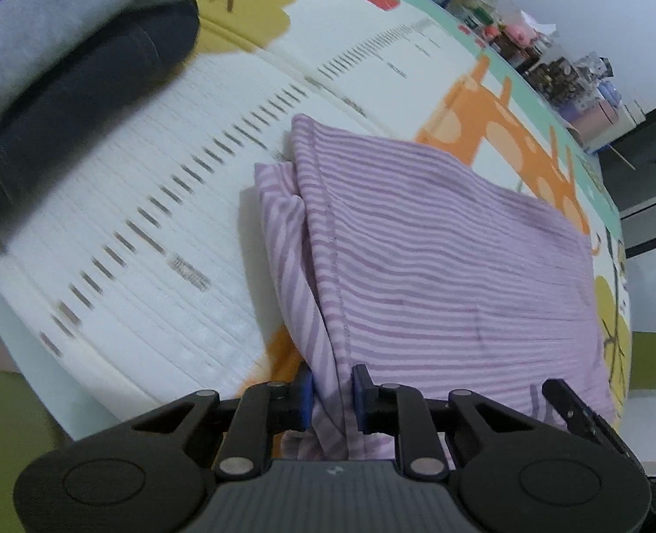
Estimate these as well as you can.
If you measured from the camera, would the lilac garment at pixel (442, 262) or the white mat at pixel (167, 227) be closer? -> white mat
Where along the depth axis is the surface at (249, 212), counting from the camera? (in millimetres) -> 205
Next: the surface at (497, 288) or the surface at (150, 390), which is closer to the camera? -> surface at (150, 390)
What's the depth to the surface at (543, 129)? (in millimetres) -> 517
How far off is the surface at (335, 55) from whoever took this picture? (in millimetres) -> 295
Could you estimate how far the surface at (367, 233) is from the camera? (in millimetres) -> 203
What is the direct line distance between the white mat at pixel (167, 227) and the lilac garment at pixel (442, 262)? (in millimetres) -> 184
